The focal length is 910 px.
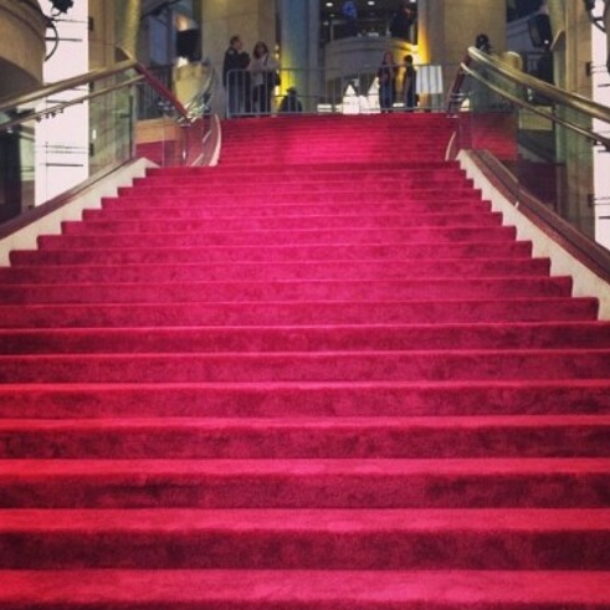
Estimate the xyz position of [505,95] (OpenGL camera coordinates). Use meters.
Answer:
(1.47, 1.54, -6.60)

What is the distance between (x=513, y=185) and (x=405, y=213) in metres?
0.75

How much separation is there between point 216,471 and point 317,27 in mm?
18463

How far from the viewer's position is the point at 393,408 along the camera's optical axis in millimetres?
3594

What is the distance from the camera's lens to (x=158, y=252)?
5.58m

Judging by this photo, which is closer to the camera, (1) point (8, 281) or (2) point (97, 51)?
(1) point (8, 281)

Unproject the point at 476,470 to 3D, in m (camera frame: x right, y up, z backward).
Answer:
(0.58, -0.55, -3.06)

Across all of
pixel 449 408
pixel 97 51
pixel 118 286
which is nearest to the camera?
pixel 449 408

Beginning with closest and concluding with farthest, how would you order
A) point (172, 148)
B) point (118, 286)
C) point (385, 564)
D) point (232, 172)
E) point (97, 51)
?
point (385, 564) < point (118, 286) < point (232, 172) < point (172, 148) < point (97, 51)

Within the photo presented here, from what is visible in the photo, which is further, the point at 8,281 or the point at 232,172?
the point at 232,172

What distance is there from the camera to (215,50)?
17.9 metres

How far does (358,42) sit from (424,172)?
46.8ft

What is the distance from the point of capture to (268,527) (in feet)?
9.29

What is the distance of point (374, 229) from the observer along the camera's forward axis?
19.1ft

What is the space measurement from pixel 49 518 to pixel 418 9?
1778 cm

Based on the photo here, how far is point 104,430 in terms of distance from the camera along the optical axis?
3.42 metres

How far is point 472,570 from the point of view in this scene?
2733 mm

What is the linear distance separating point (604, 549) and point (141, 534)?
140 cm

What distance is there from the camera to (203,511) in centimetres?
304

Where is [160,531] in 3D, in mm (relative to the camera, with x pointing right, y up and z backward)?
(-442, -694, -2843)

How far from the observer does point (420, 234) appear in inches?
227

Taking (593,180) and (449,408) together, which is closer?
(449,408)

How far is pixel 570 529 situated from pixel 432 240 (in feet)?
10.5
